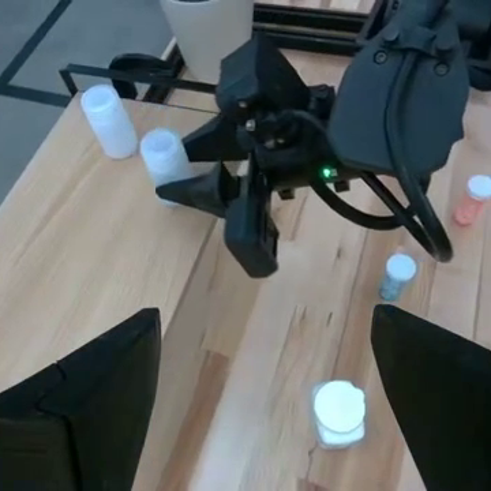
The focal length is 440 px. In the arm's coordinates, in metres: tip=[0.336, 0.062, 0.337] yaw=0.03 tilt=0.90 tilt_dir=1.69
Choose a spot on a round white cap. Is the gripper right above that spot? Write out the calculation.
Round white cap: at (340, 400)
Spot straight below the gripper: (278, 467)
Gap right in the image ≈ 0.051 m
Gap up in the image ≈ 0.039 m
Image right, in the arm's axes = (cos(yaw), sin(yaw)) = (cos(0.03), sin(0.03)) = (1.000, 0.030)
Image up, in the arm's axes = (-sin(yaw), cos(yaw)) = (-0.030, 1.000)
Move = gap right × image right + gap up × image up = 0.051 × (1.000, 0.030) + 0.039 × (-0.030, 1.000) = (0.050, 0.041) m
Goal = tip + move = (0.336, 0.062) + (0.050, 0.041) = (0.386, 0.103) m
Distance to move = √(0.050² + 0.041²) = 0.065 m
Lined up (within 0.02 m)? 0.065 ≥ 0.02, so no
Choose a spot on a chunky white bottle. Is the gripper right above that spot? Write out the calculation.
Chunky white bottle: at (104, 109)
Spot straight below the gripper: (278, 467)
Gap right in the image ≈ -0.127 m
Gap up in the image ≈ 0.249 m
Image right, in the arm's axes = (cos(yaw), sin(yaw)) = (cos(0.03), sin(0.03)) = (1.000, 0.030)
Image up, in the arm's axes = (-sin(yaw), cos(yaw)) = (-0.030, 1.000)
Move = gap right × image right + gap up × image up = -0.127 × (1.000, 0.030) + 0.249 × (-0.030, 1.000) = (-0.134, 0.245) m
Goal = tip + move = (0.336, 0.062) + (-0.134, 0.245) = (0.202, 0.307) m
Distance to move = √((-0.134)² + 0.245²) = 0.279 m
Lined up (within 0.02 m)? 0.279 ≥ 0.02, so no
